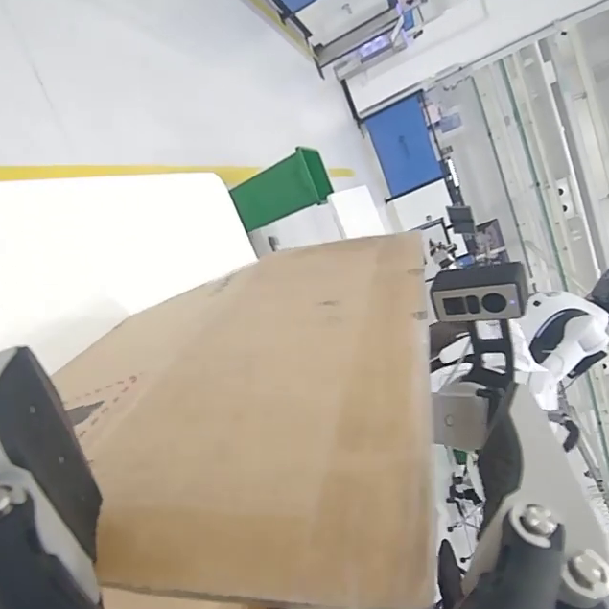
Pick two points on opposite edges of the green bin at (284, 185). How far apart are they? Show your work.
True span ≈ 22.2 cm
Opposite edges: (271, 165), (292, 214)
Span in the image = √((292 - 271)² + (214 - 165)²) = 53 px
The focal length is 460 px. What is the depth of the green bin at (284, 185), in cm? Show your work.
Depth = focal length × true span / span in the image = 460 × 22.2 / 53 = 192.7 cm
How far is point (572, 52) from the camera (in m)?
4.862
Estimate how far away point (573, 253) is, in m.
5.618
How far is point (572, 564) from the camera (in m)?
0.077
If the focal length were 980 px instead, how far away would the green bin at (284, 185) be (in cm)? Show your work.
Depth = focal length × true span / span in the image = 980 × 22.2 / 53 = 410.5 cm
